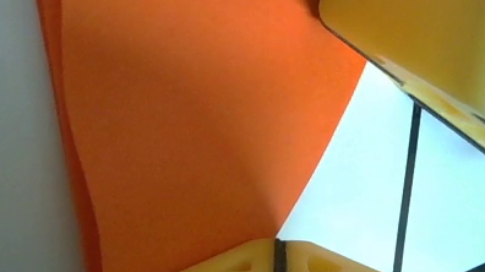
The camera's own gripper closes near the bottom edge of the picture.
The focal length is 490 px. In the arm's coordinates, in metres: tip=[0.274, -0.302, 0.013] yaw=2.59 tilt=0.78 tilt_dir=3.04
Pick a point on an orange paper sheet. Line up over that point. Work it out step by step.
Orange paper sheet: at (239, 75)
Going straight down, the gripper lands at: (264, 255)
Error right in the picture ~ -0.007 m
Error up in the picture ~ 0.037 m
Picture right, in the arm's axes = (cos(yaw), sin(yaw)) = (cos(2.59), sin(2.59)) = (-0.852, 0.524)
Picture up, in the arm's axes = (-sin(yaw), cos(yaw)) = (-0.524, -0.852)
Move = error right * picture right + error up * picture up = -0.007 * (-0.852, 0.524) + 0.037 * (-0.524, -0.852) = (-0.013, -0.035) m
Target = tip + move = (0.274, -0.302) + (-0.013, -0.035) = (0.261, -0.337) m
Length of the move = sqrt((-0.013)**2 + (-0.035)**2) = 0.037 m
Lined up before the move (within 0.02 m)? 0.037 >= 0.02, so no
